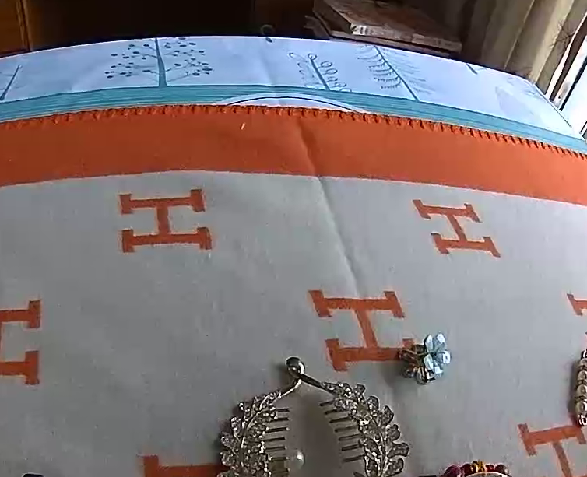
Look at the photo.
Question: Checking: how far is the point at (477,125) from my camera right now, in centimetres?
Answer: 39.2 centimetres

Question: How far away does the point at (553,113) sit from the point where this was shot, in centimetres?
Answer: 47.3 centimetres

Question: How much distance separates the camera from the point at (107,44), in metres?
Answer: 0.392 metres

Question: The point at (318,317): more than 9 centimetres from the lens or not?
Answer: yes

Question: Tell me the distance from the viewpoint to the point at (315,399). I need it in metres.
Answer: 0.193 metres

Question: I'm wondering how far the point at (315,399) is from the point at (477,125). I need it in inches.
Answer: 11.9 inches

